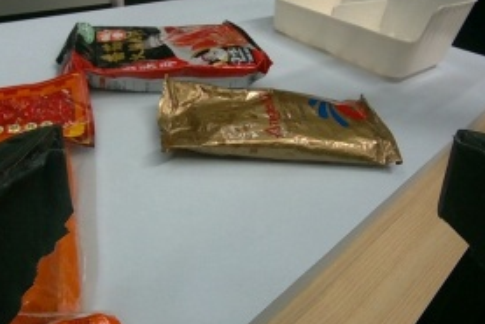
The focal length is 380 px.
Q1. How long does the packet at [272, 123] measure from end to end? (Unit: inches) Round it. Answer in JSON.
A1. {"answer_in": 8}

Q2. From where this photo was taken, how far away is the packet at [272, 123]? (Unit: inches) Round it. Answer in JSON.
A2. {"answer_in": 12}

